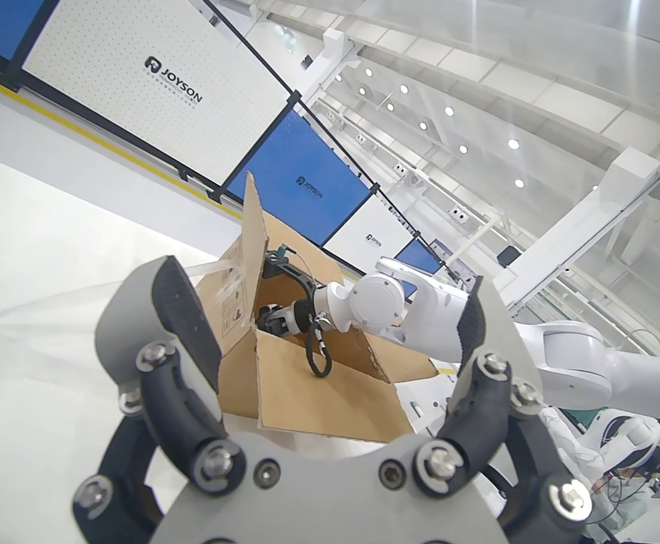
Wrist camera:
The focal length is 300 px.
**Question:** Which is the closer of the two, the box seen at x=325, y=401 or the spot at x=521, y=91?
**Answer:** the box seen at x=325, y=401

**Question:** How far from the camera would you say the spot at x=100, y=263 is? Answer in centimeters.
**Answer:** about 46.8 cm

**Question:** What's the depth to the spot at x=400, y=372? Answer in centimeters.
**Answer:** about 59.2 cm

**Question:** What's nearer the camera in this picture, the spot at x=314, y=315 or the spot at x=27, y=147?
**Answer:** the spot at x=314, y=315

